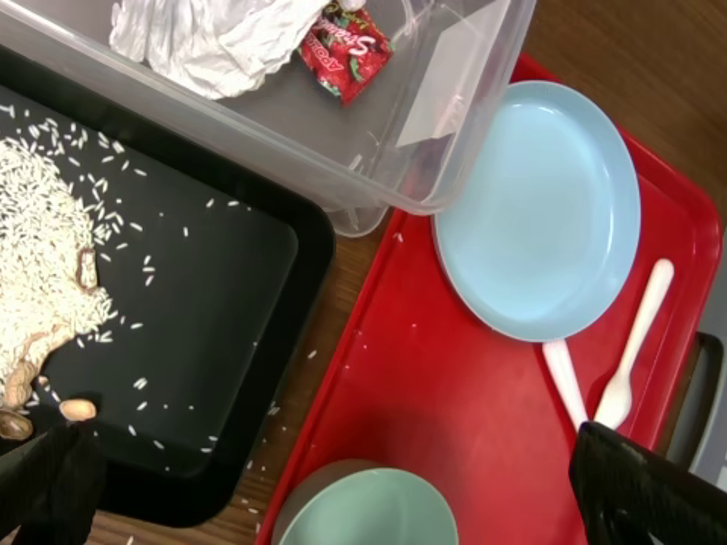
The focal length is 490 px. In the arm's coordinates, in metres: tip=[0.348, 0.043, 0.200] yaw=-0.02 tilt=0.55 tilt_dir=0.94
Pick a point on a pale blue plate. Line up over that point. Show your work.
Pale blue plate: pixel (536, 232)
Going straight down, the gripper lands at: (219, 325)
Offset right in the image ≈ 0.233 m
Offset up in the image ≈ 0.064 m
Image right, in the arm's axes = (cos(yaw), sin(yaw)) = (cos(-0.02), sin(-0.02)) = (1.000, -0.020)
Image up, in the arm's axes = (-sin(yaw), cos(yaw)) = (0.020, 1.000)
Move = offset right × image right + offset up × image up = 0.233 × (1.000, -0.020) + 0.064 × (0.020, 1.000) = (0.234, 0.059) m
New position = tip + move = (0.348, 0.043) + (0.234, 0.059) = (0.582, 0.102) m
Distance to move = √(0.234² + 0.059²) = 0.241 m
Already lined up (within 0.02 m)? 0.241 ≥ 0.02, so no
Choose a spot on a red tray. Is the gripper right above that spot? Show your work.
Red tray: pixel (438, 406)
Going straight down, the gripper lands at: (219, 325)
Offset right in the image ≈ 0.152 m
Offset up in the image ≈ -0.062 m
Image right, in the arm's axes = (cos(yaw), sin(yaw)) = (cos(-0.02), sin(-0.02)) = (1.000, -0.020)
Image up, in the arm's axes = (-sin(yaw), cos(yaw)) = (0.020, 1.000)
Move = offset right × image right + offset up × image up = 0.152 × (1.000, -0.020) + (-0.062) × (0.020, 1.000) = (0.151, -0.065) m
New position = tip + move = (0.348, 0.043) + (0.151, -0.065) = (0.499, -0.022) m
Distance to move = √(0.151² + (-0.065)²) = 0.164 m
Lined up (within 0.02 m)? 0.164 ≥ 0.02, so no
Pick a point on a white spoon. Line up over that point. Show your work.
White spoon: pixel (617, 395)
Going straight down, the gripper lands at: (219, 325)
Offset right in the image ≈ 0.314 m
Offset up in the image ≈ -0.066 m
Image right, in the arm's axes = (cos(yaw), sin(yaw)) = (cos(-0.02), sin(-0.02)) = (1.000, -0.020)
Image up, in the arm's axes = (-sin(yaw), cos(yaw)) = (0.020, 1.000)
Move = offset right × image right + offset up × image up = 0.314 × (1.000, -0.020) + (-0.066) × (0.020, 1.000) = (0.313, -0.072) m
New position = tip + move = (0.348, 0.043) + (0.313, -0.072) = (0.661, -0.029) m
Distance to move = √(0.313² + (-0.072)²) = 0.321 m
Already lined up (within 0.02 m)? 0.321 ≥ 0.02, so no
